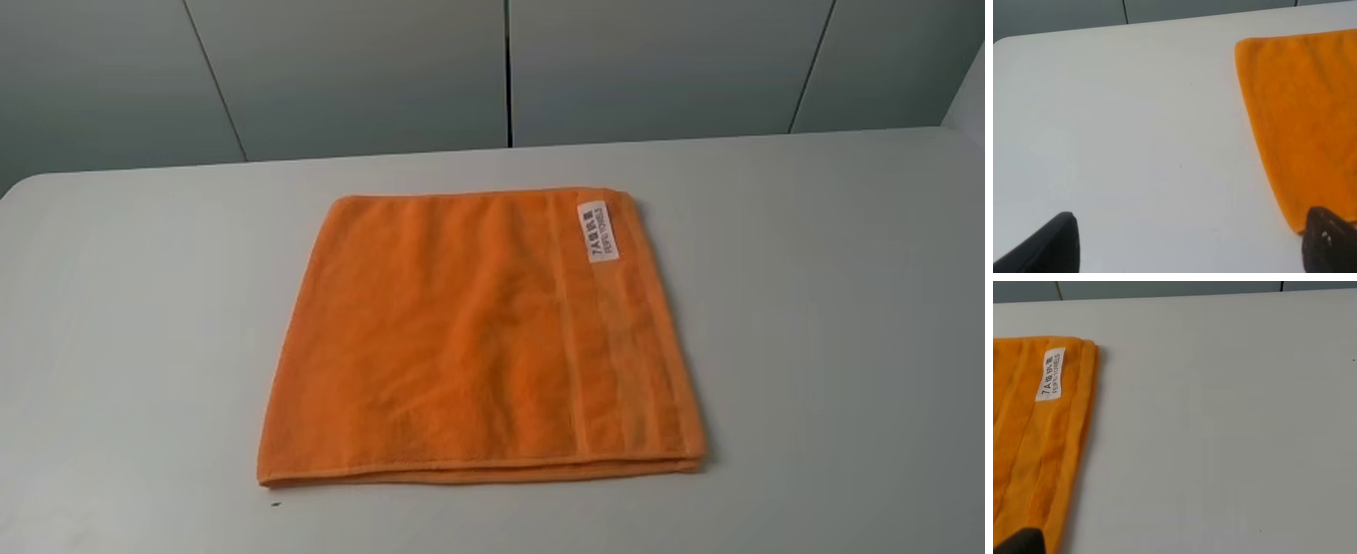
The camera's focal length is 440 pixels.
Prompt: Is the towel near (1020, 440) on the gripper's right or left side? Answer in a sentence.
Response: Relative to my fingers, the towel near (1020, 440) is on my left.

Prompt: tcp to the towel near (1020, 440) along the approach axis, how far
Answer in a sentence.
Response: Along where the gripper points, the separation between its tips and the towel near (1020, 440) is 0.317 metres.

